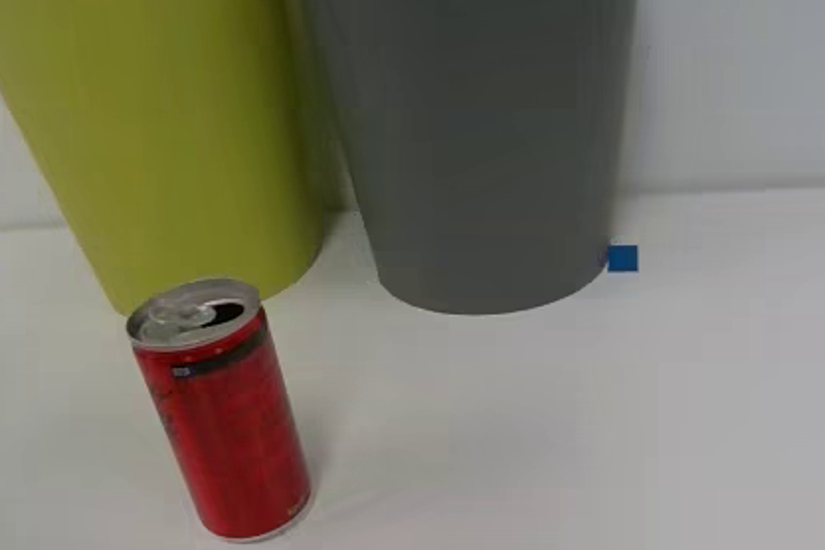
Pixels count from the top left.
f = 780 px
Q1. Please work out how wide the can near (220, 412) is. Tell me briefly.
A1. Somewhere near 0.049m.

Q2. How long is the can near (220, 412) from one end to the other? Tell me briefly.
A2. About 0.110m.

